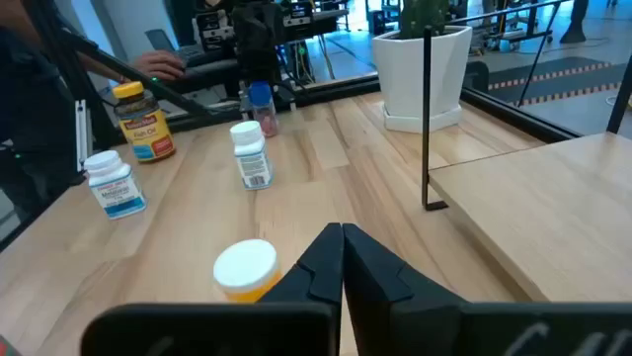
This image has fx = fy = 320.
pixel [98, 69] depth (from camera): 65.5 cm
pixel [149, 86] depth from viewpoint: 65.8 cm
pixel [46, 237] camera distance: 42.2 cm
pixel [98, 106] vs pixel [535, 263] closest: Pixel [535, 263]
viewer distance to pixel [309, 87]: 76.1 cm
